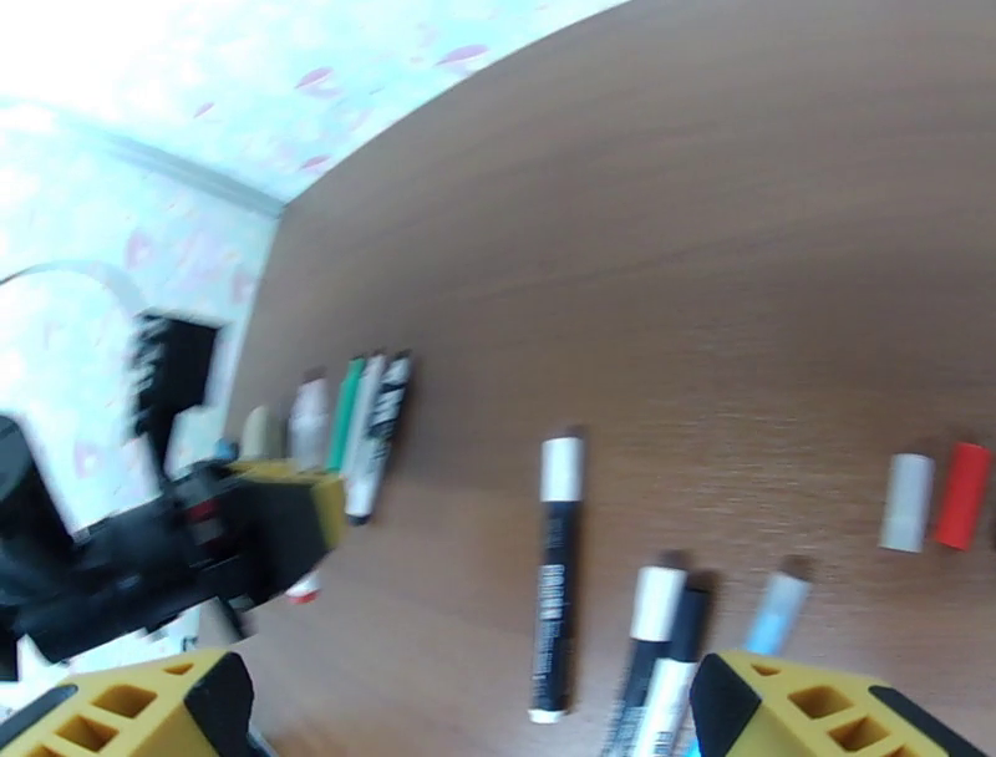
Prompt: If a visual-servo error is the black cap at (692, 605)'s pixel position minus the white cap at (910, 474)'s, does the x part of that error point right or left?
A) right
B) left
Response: B)

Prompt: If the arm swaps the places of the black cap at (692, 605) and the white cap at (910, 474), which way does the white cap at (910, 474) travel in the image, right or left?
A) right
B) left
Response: B)

